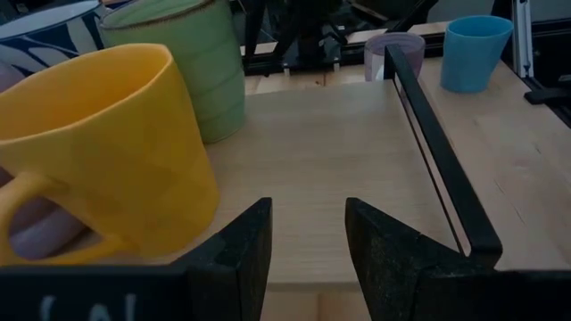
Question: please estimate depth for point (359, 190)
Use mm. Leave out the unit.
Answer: 183

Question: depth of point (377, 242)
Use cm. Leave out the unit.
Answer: 7.8

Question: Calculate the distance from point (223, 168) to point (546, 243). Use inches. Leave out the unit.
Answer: 12.6

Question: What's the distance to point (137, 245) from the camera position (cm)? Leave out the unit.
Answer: 15.7

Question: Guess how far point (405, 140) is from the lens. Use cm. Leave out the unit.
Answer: 20.9

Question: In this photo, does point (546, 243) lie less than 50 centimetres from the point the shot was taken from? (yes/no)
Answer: yes

